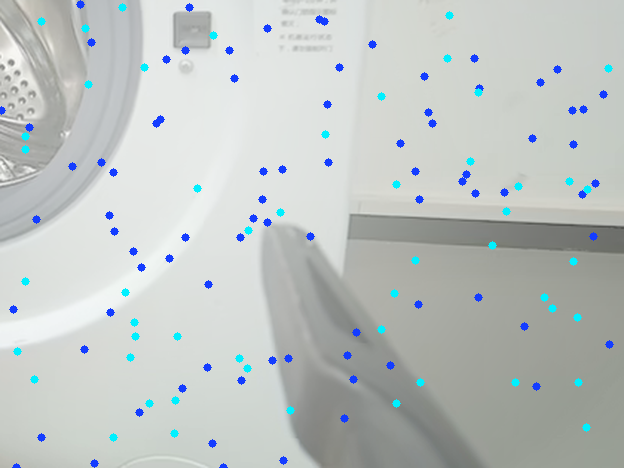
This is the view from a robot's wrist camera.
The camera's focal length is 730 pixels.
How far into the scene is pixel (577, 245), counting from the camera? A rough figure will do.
1.19 meters
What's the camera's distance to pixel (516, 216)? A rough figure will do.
1.15 meters
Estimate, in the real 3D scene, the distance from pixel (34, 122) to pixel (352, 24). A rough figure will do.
0.56 meters
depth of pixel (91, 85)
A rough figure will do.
0.44 meters
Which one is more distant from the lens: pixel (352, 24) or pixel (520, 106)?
Pixel (520, 106)
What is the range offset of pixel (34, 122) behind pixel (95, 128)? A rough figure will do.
0.39 meters
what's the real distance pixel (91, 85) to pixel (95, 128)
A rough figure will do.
0.03 meters
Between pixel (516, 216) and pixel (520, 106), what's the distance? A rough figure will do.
0.16 meters
